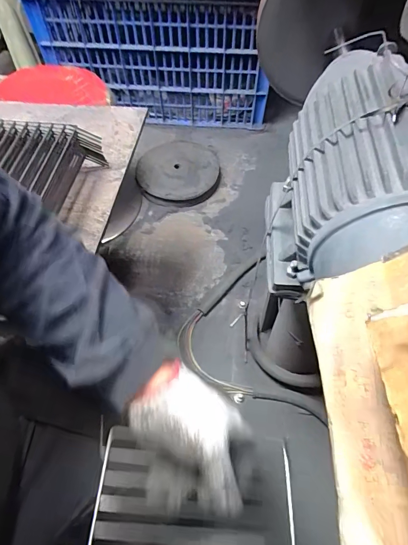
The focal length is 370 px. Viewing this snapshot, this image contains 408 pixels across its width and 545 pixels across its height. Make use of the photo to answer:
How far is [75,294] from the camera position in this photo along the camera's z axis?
1.127 ft

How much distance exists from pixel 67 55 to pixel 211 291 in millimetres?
996

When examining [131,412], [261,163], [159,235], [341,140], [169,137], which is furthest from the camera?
[169,137]

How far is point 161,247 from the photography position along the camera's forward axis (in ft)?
3.88

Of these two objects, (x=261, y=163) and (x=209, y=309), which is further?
(x=261, y=163)

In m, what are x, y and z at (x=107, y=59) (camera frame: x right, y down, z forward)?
(-0.340, -0.750, 1.309)

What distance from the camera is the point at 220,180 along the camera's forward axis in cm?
133.0

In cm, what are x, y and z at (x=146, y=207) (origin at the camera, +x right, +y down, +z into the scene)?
(-19.3, -21.7, 124.5)

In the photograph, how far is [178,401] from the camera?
1.086ft

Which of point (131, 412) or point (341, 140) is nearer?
point (131, 412)

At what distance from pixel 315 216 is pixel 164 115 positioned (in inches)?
50.92

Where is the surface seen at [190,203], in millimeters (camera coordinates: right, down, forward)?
(-46, -236, 1262)

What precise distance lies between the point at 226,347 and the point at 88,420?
1.826 ft

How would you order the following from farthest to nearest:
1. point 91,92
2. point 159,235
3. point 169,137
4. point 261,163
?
point 169,137, point 261,163, point 159,235, point 91,92

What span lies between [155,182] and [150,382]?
1028mm

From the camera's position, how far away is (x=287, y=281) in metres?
0.50

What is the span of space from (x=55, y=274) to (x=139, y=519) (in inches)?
14.53

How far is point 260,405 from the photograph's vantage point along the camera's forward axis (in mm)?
900

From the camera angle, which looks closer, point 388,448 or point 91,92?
point 388,448

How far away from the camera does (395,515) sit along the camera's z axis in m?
0.18

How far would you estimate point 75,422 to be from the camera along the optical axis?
461mm

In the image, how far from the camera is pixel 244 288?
1098 millimetres

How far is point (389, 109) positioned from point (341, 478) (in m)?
0.35
